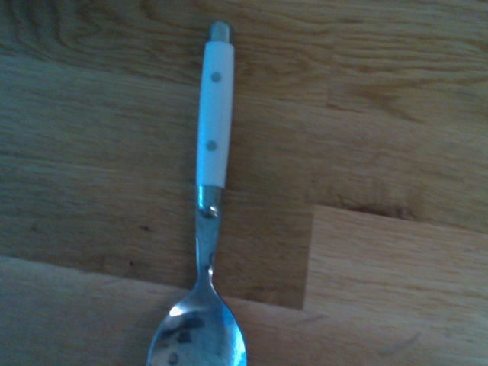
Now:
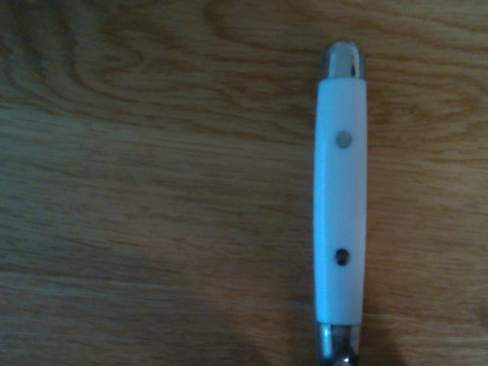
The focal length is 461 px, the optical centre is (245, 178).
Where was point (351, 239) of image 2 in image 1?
[217, 135]
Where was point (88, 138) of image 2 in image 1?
[63, 76]
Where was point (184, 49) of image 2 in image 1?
[128, 25]
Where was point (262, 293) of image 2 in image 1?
[167, 175]
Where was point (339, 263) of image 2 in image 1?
[210, 150]
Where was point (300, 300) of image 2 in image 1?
[191, 181]
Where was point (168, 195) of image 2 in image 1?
[111, 113]
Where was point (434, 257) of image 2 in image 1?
[274, 156]
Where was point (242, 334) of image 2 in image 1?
[153, 199]
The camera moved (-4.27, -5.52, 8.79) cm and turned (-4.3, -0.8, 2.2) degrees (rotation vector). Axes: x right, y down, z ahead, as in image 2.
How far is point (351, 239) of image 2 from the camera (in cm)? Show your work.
Same point in image 1: (217, 135)
Lens distortion: small
Without the rotation = (217, 135) rotated by (4.3, 0.8, -2.2) degrees = (221, 101)
Disparity in y = 101 - 239 = -138 px
Pixels from centre = 101 - 178 = -77 px
Depth = (focal length * move down - pixels from centre * move ahead) / disparity = (461 * (-5.52) - (-77) * 8.79) / (-138) = (-2544.72 - (-676.83)) / (-138) = -1867.89 / (-138) = 13.5 cm
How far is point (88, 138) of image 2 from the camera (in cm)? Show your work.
Same point in image 1: (63, 76)
Lens distortion: small
Without the rotation = (63, 76) rotated by (4.3, 0.8, -2.2) degrees = (63, 47)
Disparity in y = 47 - 138 = -91 px
Pixels from centre = 47 - 178 = -131 px
Depth = (focal length * move down - pixels from centre * move ahead) / disparity = (461 * (-5.52) - (-131) * 8.79) / (-91) = (-2544.72 - (-1151.49)) / (-91) = -1393.23 / (-91) = 15.3 cm
